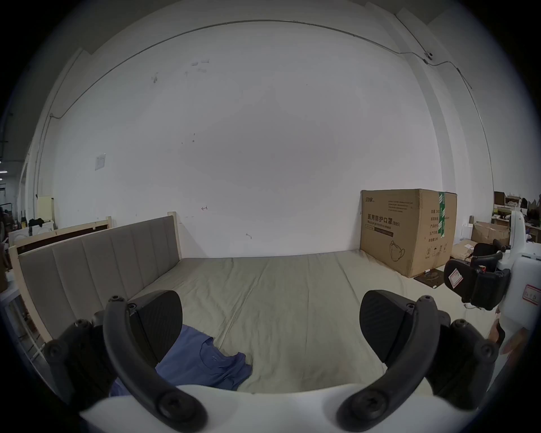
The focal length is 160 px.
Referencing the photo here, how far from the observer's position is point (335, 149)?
1138 mm

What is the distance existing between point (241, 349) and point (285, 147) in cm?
120.7

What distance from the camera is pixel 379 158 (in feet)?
3.777

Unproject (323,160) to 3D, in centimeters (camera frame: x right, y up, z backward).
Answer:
(41.0, 44.1, -114.7)

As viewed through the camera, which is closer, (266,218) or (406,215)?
(406,215)

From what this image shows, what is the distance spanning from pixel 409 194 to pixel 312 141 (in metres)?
0.787

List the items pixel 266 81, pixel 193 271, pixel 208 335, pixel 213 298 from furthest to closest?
pixel 266 81 → pixel 193 271 → pixel 213 298 → pixel 208 335

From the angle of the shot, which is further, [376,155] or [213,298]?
[376,155]

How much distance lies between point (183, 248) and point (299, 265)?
0.925 metres

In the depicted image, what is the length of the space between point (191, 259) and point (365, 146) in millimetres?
1720

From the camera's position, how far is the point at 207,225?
117.1cm

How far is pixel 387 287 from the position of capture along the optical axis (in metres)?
0.601

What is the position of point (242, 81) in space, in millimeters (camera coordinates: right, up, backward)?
(-246, 1169, -1040)

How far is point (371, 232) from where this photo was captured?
1.072 meters

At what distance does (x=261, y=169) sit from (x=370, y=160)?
939mm

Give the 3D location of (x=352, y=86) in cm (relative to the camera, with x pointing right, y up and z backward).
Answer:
(77.0, 123.6, -105.7)

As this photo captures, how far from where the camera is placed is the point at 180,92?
40.18 inches

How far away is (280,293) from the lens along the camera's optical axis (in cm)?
69.0

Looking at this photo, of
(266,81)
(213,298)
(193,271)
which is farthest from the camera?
(266,81)

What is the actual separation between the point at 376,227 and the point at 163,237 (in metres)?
1.504

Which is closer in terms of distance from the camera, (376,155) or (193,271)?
(193,271)

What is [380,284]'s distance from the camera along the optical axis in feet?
2.138

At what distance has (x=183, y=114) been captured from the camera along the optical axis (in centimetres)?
105.2
